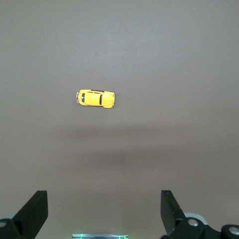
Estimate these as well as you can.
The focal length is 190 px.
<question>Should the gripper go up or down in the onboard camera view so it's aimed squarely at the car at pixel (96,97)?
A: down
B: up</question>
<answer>B</answer>
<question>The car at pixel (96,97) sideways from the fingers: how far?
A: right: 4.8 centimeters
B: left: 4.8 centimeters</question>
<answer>B</answer>
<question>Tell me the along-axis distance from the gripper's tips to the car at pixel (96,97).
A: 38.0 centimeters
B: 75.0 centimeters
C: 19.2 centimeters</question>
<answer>A</answer>
